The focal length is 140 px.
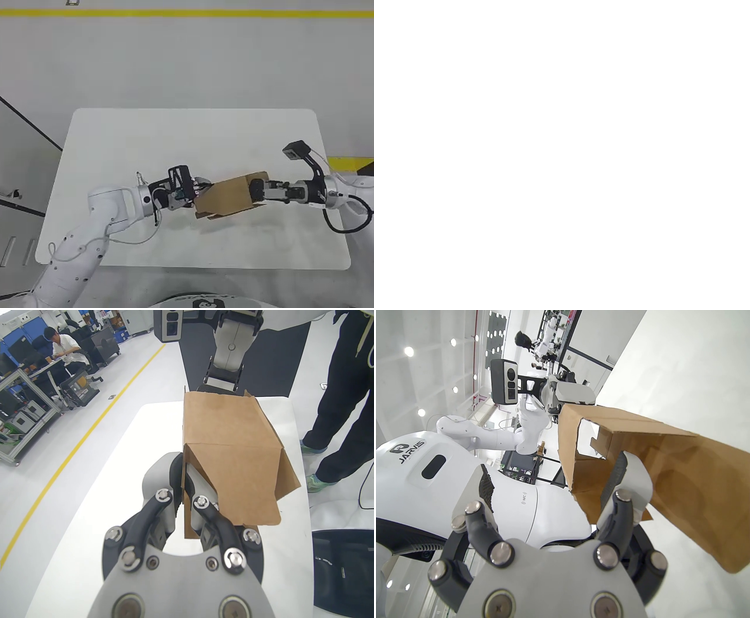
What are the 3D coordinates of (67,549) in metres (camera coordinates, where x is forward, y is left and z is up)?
(0.363, 0.319, -0.232)

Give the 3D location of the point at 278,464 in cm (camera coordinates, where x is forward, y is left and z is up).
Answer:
(10.9, -7.7, 0.1)

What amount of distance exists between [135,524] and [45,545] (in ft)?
5.600

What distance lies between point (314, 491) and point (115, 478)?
1.167 meters

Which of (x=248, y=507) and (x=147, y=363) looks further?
(x=147, y=363)

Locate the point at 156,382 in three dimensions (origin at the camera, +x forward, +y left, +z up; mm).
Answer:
(2226, 413, 1351)

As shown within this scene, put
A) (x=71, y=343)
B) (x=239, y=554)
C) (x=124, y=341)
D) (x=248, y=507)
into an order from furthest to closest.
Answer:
(x=124, y=341) → (x=71, y=343) → (x=248, y=507) → (x=239, y=554)

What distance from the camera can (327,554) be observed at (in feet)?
1.669

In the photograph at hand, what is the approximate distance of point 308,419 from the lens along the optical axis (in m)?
1.190

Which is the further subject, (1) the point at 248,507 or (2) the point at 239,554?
(1) the point at 248,507

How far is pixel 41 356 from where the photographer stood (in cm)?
198.0

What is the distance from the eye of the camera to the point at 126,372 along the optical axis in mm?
2859

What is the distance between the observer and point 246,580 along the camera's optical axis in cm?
5.8

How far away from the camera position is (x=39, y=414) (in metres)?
2.186

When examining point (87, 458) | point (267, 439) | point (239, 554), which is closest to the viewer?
point (239, 554)

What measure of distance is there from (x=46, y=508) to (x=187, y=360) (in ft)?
6.181

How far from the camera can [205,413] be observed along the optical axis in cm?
13.3

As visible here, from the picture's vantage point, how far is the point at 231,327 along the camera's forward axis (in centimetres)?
17.4

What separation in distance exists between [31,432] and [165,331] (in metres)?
3.093

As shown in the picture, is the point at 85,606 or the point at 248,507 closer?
the point at 248,507

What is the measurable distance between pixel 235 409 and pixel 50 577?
0.571m

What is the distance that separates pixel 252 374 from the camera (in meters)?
0.879

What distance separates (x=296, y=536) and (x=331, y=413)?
0.803 metres
